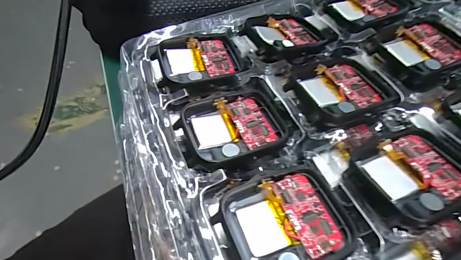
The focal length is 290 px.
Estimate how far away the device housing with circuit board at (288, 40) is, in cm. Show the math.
Endpoints: (243, 35), (334, 32)
True size ≈ 5.4 cm
Size in the image = √((334 - 243)² + (35 - 32)²) = 91 px
Depth = focal length · true size / size in the image = 290 · 5.4 / 91 = 17.2 cm
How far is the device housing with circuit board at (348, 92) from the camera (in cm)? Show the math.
Endpoints: (301, 110), (397, 93)
True size ≈ 4.8 cm
Size in the image = √((397 - 301)² + (110 - 93)²) = 97 px
Depth = focal length · true size / size in the image = 290 · 4.8 / 97 = 14.4 cm
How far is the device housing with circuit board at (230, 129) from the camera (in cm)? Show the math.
Endpoints: (173, 128), (287, 128)
True size ≈ 5.1 cm
Size in the image = 287 - 173 = 114 px
Depth = focal length · true size / size in the image = 290 · 5.1 / 114 = 13.0 cm
